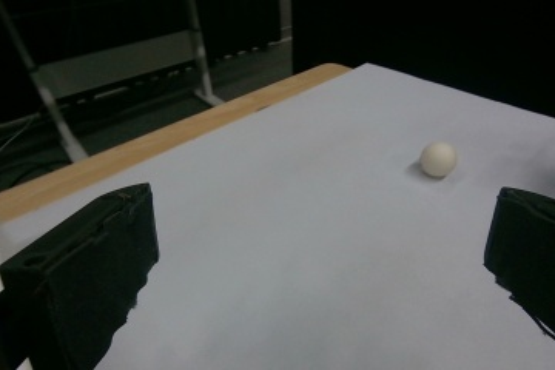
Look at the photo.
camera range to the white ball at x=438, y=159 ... 37 cm.
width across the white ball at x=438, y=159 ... 4 cm.
